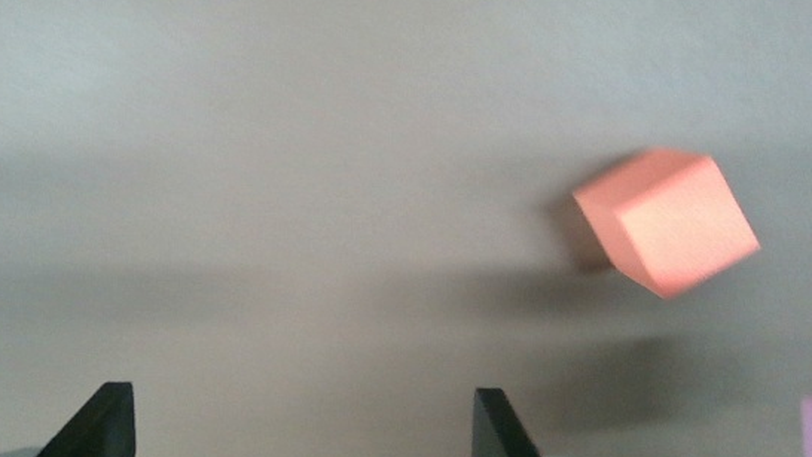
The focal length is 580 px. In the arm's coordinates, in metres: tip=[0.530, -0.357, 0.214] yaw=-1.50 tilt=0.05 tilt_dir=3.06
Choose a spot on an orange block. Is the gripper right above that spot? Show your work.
Orange block: pixel (665, 215)
Spot straight below the gripper: (327, 247)
Offset right in the image ~ 0.186 m
Offset up in the image ~ 0.030 m
Image right, in the arm's axes = (cos(yaw), sin(yaw)) = (cos(-1.50), sin(-1.50)) = (0.071, -0.997)
Image up, in the arm's axes = (-sin(yaw), cos(yaw)) = (0.997, 0.071)
Move = offset right * image right + offset up * image up = 0.186 * (0.071, -0.997) + 0.030 * (0.997, 0.071) = (0.043, -0.183) m
Target = tip + move = (0.530, -0.357) + (0.043, -0.183) = (0.573, -0.540) m
Length of the move = sqrt(0.043**2 + (-0.183)**2) = 0.188 m
Lined up (within 0.02 m)? 0.188 >= 0.02, so no
